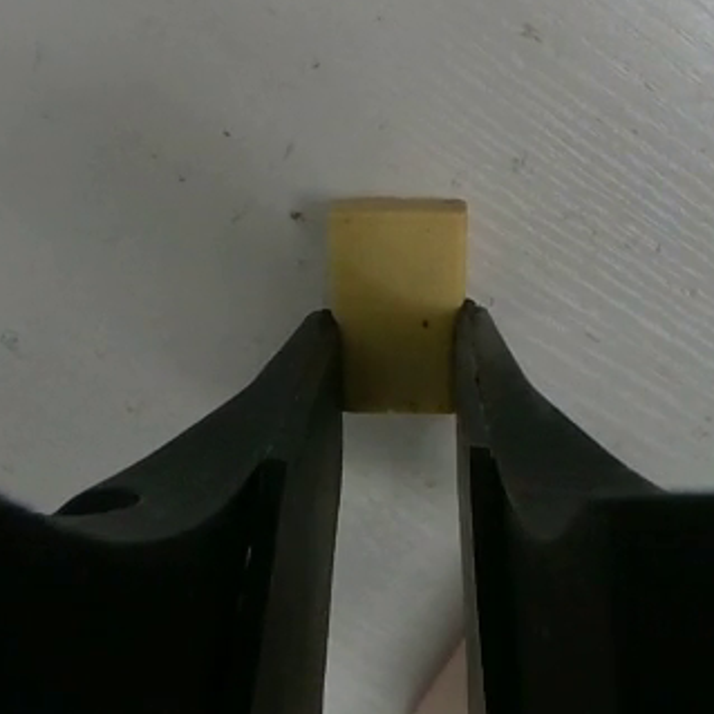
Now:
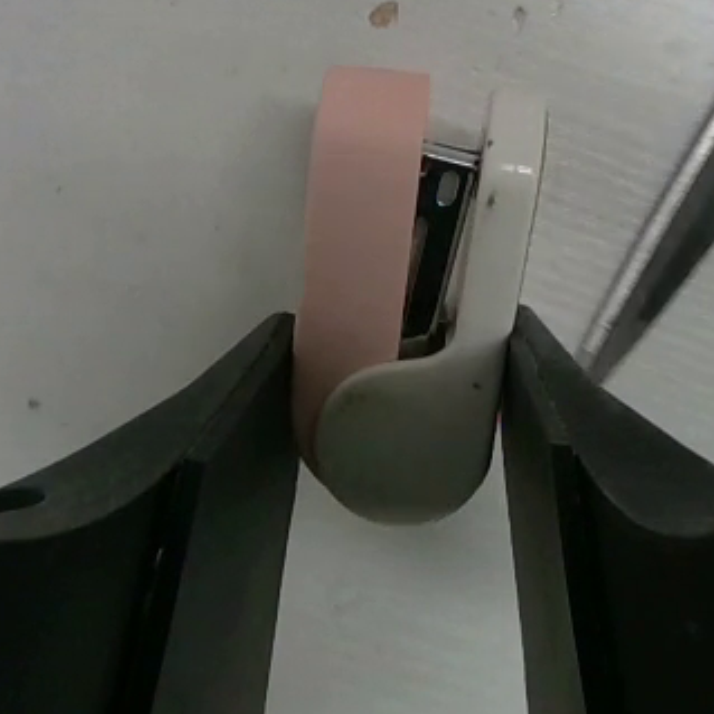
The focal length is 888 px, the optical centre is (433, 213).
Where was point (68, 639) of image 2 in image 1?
on the gripper
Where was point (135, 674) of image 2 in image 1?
on the gripper
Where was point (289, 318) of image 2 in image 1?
on the gripper
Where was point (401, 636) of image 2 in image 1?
out of view
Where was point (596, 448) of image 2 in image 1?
on the gripper
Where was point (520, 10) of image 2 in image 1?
out of view
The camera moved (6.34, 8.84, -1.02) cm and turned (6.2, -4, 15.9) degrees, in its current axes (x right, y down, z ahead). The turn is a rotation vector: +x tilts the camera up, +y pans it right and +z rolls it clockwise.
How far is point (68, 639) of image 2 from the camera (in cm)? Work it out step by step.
Same point in image 1: it moves with the camera, so can't triangulate
Depth ≈ 5.4 cm
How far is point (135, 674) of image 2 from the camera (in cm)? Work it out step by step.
Same point in image 1: it moves with the camera, so can't triangulate
Depth ≈ 6.4 cm
